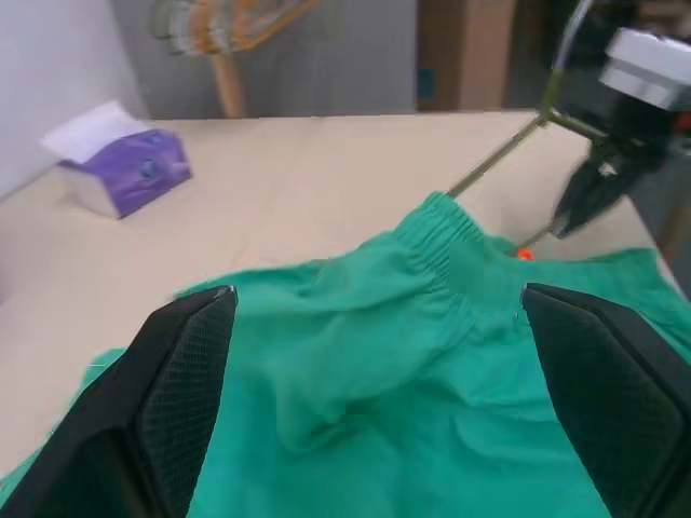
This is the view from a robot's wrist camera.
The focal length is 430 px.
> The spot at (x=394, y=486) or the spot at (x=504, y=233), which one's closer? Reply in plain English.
That would be the spot at (x=394, y=486).
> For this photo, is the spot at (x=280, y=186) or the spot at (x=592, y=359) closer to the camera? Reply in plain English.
Going with the spot at (x=592, y=359).
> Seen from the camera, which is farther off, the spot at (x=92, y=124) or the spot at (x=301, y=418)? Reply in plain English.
The spot at (x=92, y=124) lies farther out.
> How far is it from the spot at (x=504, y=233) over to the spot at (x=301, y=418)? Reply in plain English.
It's about 24.6 cm.
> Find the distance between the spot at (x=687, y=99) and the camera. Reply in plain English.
I'd say 21.4 cm.
